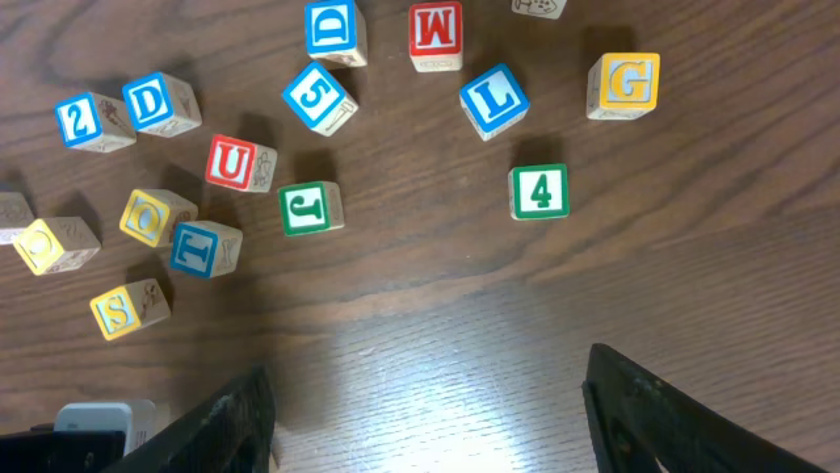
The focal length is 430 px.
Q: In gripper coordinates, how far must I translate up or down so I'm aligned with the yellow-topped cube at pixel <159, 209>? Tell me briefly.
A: Move 28 mm down.
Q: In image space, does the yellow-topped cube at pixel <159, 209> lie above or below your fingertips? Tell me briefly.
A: The yellow-topped cube at pixel <159, 209> appears above the fingertips in the camera image.
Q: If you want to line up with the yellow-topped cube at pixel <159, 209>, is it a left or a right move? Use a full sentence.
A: For alignment with the yellow-topped cube at pixel <159, 209>, the direction of travel is left.
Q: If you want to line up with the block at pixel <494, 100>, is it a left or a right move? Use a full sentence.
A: For alignment with the block at pixel <494, 100>, the direction of travel is right.
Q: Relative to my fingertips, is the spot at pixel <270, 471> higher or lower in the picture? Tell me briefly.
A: In the picture, the spot at pixel <270, 471> appears lower than the fingertips.
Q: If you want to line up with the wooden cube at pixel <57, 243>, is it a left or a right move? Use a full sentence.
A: For alignment with the wooden cube at pixel <57, 243>, the direction of travel is left.
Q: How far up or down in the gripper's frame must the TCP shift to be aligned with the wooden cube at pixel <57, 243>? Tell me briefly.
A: The gripper should go 53 mm down.
